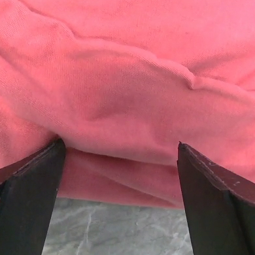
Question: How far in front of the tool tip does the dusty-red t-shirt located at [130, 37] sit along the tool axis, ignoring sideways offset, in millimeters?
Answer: Around 55mm forward.

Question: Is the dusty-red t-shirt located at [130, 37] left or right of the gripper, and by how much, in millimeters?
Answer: About 6mm to the right.

